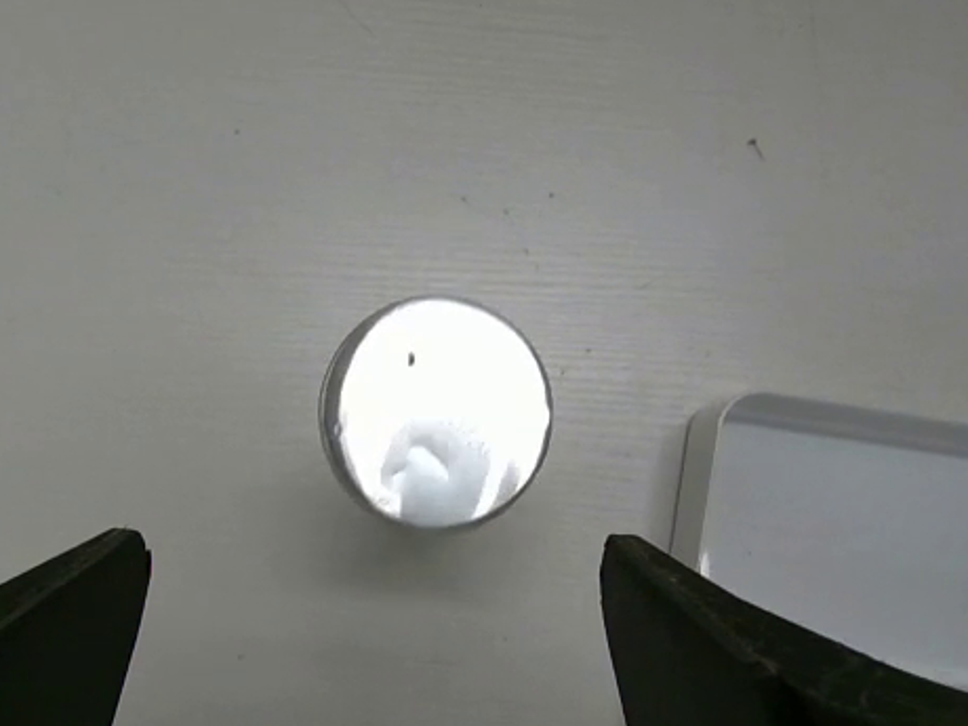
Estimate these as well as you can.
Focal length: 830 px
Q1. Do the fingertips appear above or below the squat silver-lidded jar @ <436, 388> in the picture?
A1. Below.

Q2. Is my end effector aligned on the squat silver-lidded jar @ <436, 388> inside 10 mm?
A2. No.

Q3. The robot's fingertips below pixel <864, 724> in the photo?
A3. No.

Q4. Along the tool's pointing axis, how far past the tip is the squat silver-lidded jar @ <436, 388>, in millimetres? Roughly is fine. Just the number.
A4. 57

